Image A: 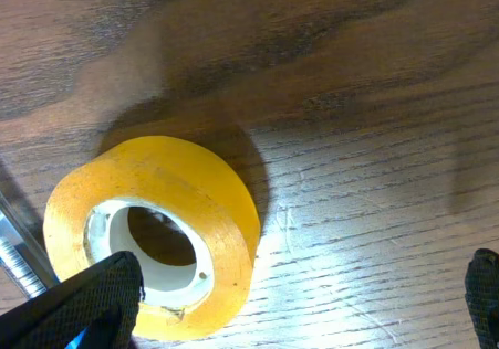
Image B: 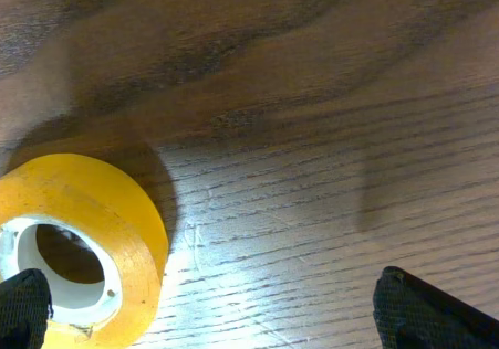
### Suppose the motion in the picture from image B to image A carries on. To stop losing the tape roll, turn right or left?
right

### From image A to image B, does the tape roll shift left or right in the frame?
left

